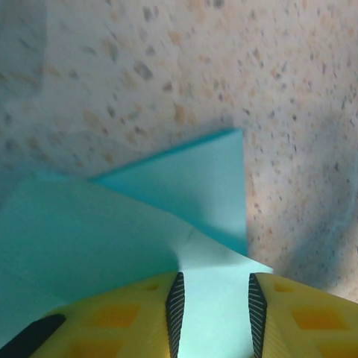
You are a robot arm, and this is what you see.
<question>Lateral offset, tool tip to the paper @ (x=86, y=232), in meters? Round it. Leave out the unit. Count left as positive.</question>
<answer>+0.03</answer>
